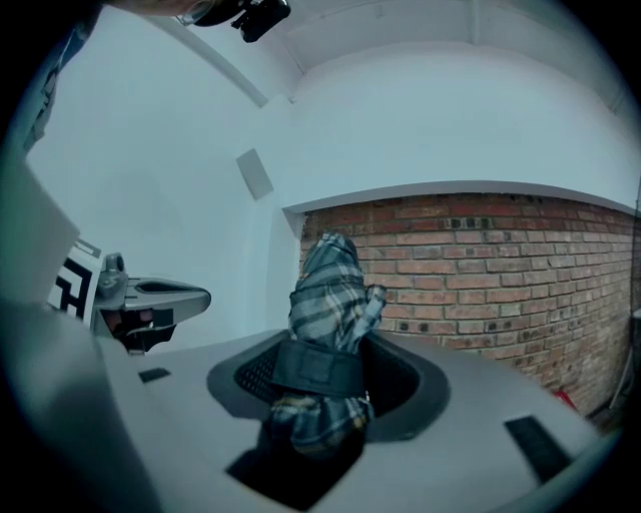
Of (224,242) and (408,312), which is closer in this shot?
(408,312)

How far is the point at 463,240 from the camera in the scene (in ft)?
1.565

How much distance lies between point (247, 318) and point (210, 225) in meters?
0.447

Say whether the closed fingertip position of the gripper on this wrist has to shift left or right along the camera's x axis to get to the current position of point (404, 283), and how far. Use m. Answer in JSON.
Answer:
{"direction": "right", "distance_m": 0.332}

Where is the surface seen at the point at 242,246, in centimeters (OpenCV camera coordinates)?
(-39.3, -4.1, 68.2)

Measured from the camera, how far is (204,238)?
0.521 metres

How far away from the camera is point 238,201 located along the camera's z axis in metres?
0.663

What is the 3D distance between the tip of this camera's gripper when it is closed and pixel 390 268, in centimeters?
56.9

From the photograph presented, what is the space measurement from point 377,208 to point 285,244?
472 mm

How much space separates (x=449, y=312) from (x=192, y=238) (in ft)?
3.387

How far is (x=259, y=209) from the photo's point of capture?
0.710 m

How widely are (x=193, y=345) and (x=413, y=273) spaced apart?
91.9 centimetres

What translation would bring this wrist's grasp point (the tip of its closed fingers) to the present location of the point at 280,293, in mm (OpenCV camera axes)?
(-196, 126, 585)

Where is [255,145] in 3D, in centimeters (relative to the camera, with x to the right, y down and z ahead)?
(-30.7, -49.6, 56.2)

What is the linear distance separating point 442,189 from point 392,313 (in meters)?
0.527

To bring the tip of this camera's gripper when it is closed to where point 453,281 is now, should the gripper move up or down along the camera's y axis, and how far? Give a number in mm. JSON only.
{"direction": "down", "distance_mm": 46}

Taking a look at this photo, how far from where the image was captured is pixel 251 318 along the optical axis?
63.0 centimetres

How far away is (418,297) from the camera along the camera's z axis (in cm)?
53.1

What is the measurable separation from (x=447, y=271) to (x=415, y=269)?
0.426ft

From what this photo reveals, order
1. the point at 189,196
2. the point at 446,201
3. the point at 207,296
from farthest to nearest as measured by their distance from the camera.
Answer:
the point at 446,201
the point at 189,196
the point at 207,296

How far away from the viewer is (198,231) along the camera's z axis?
498mm

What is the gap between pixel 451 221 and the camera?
507mm

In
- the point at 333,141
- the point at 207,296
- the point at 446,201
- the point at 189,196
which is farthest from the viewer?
the point at 333,141

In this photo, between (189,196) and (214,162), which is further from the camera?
(214,162)

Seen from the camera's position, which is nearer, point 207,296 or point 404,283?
point 207,296

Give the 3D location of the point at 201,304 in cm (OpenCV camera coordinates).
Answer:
(-14.8, 5.9, 15.0)

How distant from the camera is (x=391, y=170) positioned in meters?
0.497
